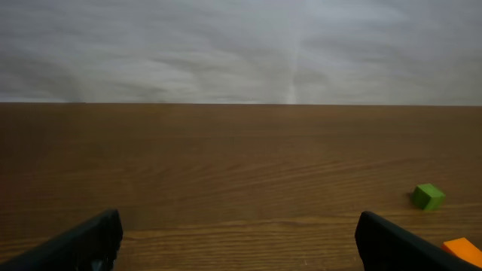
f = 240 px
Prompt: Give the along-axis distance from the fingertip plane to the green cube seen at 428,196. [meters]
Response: approx. 0.209 m

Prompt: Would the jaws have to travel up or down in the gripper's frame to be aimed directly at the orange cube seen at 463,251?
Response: down

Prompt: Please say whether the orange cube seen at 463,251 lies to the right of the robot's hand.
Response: yes

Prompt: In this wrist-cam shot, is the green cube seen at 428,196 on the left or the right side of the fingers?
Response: right

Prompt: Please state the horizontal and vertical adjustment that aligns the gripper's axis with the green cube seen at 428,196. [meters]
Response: right 0.271 m, then down 0.158 m

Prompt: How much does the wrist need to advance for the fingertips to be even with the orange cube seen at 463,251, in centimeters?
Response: approx. 13.7 cm

